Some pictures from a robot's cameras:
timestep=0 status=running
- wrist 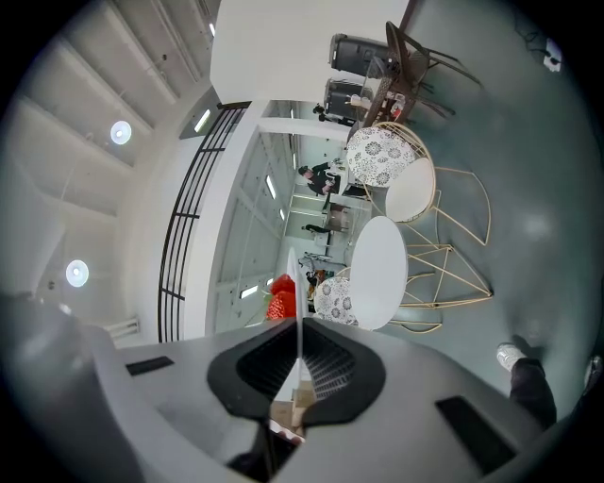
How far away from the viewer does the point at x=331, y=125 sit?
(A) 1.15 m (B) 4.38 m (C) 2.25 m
(C)
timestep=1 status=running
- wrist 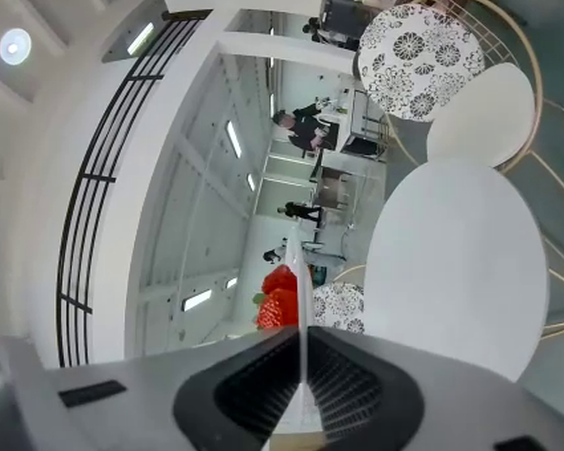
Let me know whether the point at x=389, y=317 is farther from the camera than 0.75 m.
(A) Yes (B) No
(B)
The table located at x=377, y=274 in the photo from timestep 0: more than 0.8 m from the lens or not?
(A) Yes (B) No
(B)
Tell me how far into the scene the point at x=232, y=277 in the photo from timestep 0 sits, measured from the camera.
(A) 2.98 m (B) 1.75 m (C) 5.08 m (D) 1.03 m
(A)
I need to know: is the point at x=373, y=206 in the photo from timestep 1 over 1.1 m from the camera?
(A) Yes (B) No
(A)
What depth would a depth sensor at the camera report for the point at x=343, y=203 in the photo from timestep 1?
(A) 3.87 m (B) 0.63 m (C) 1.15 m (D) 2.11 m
(A)
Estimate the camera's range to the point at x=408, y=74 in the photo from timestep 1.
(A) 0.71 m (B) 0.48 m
(B)
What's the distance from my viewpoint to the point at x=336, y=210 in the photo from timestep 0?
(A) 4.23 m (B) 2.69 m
(A)
